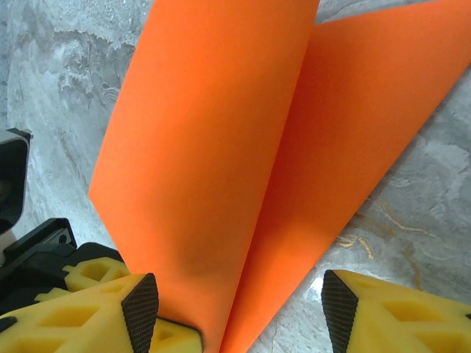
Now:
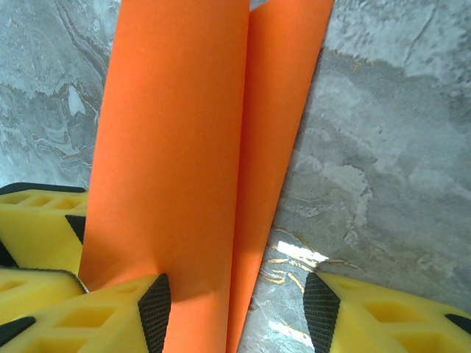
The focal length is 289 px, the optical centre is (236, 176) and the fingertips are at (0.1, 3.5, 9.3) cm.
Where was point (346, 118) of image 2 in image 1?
[464, 105]
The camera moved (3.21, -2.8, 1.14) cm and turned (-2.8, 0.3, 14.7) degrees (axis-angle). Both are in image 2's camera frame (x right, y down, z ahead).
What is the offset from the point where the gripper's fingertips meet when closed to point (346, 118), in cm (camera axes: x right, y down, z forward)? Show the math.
Same point in image 1: (464, 105)
Lens distortion: small
With the camera's turn undone = (464, 105) rotated by (2.8, -0.3, -14.7) degrees = (438, 34)
Disparity in x = 438 - 346 = 92 px
Pixels from centre = 438 - 236 = 202 px
Depth = (focal length * move right - pixels from centre * move ahead) / disparity = (289 * 3.21 - 202 * 1.14) / 92 = (927.69 - 230.28) / 92 = 697.41 / 92 = 7.6 cm
Right of the camera = (x - centre x) * depth / focal length = (346 - 236) * 7.6 / 289 = 2.9 cm
Down from the camera = (y - centre y) * depth / focal length = (118 - 176) * 7.6 / 289 = -1.5 cm
From the fingertips = (right, down, depth) - fingertips = (2.9, -1.5, 7.6) - (0.1, 3.5, 9.3) = (2.8, -5.0, -1.7) cm
Between the fingers? no
